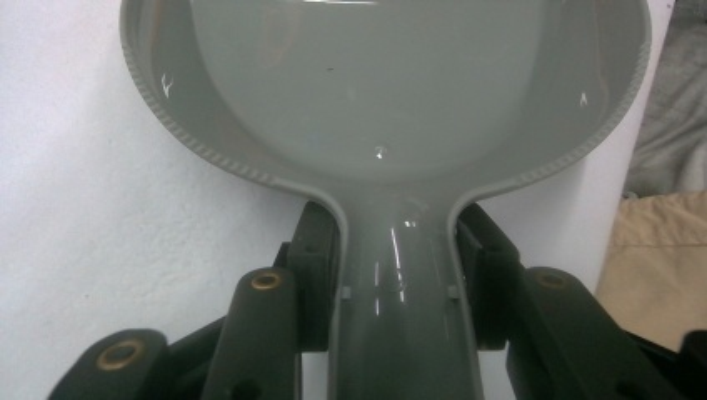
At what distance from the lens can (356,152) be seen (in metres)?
0.128

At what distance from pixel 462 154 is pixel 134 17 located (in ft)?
0.415

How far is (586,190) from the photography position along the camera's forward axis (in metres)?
0.145

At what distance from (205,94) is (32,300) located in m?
0.090

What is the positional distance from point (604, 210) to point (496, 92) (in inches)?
2.51

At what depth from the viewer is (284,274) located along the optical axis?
0.072m

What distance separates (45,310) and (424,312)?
0.401 feet

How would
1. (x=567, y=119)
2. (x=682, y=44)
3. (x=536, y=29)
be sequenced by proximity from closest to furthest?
1. (x=567, y=119)
2. (x=536, y=29)
3. (x=682, y=44)

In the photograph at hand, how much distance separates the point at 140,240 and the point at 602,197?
177mm

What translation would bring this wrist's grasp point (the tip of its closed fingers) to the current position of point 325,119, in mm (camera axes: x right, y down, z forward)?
(-21, -37, 24)

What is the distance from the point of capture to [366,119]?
0.136m

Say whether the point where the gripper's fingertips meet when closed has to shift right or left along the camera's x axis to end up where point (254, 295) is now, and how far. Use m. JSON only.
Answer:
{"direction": "left", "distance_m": 0.029}

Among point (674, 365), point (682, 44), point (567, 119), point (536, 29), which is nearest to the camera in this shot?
point (674, 365)

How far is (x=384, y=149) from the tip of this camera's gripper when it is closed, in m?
0.030

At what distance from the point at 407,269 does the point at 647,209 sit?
0.240m

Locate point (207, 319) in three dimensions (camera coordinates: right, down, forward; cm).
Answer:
(-4.8, 4.0, 11.9)

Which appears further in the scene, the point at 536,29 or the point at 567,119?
the point at 536,29

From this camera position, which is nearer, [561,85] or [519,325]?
[519,325]

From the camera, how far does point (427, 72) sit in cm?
14.7

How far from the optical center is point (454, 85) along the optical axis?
0.475 feet

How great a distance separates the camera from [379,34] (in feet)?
0.505

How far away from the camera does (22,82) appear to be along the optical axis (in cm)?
14.4

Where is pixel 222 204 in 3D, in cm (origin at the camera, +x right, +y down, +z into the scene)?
(-4.8, 0.2, 13.3)

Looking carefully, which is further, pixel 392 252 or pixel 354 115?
pixel 354 115

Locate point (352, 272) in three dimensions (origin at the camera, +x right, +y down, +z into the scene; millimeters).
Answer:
(0, 16, 80)

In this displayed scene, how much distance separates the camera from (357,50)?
15.1cm

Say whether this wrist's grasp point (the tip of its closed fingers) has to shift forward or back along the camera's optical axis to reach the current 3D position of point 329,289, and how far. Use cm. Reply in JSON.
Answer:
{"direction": "back", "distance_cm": 3.5}
